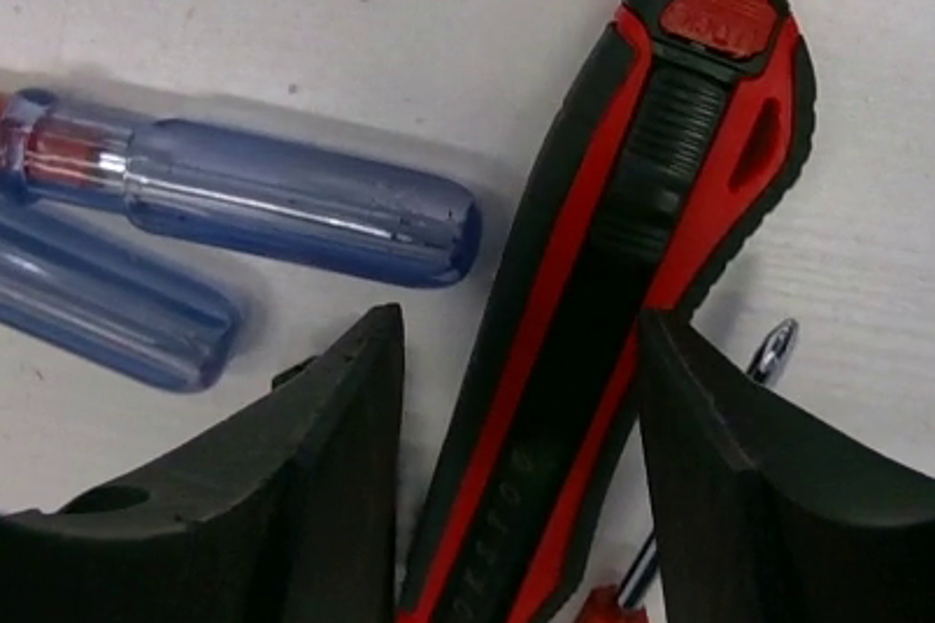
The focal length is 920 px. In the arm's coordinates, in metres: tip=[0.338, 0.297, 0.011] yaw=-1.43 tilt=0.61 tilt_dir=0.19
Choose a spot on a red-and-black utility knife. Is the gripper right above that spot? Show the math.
Red-and-black utility knife: at (608, 282)
Spot straight below the gripper: (516, 329)
Gap right in the picture: about 0.014 m
Gap up in the picture: about 0.009 m
Picture right, in the arm's axes = (cos(yaw), sin(yaw)) = (cos(-1.43), sin(-1.43)) = (0.140, -0.990)
Picture up, in the arm's axes = (-sin(yaw), cos(yaw)) = (0.990, 0.140)
Move = gap right * picture right + gap up * picture up = 0.014 * (0.140, -0.990) + 0.009 * (0.990, 0.140) = (0.011, -0.013) m
New position = tip + move = (0.338, 0.297) + (0.011, -0.013) = (0.349, 0.284) m
Length of the move = sqrt(0.011^2 + (-0.013)^2) = 0.017 m
Lined up (within 0.02 m)? 0.017 < 0.02, so yes
